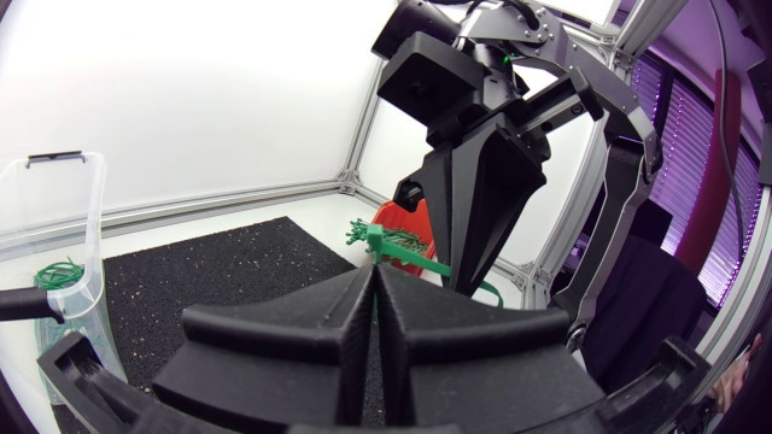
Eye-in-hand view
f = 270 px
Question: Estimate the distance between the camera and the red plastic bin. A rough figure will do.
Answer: ~647 millimetres.

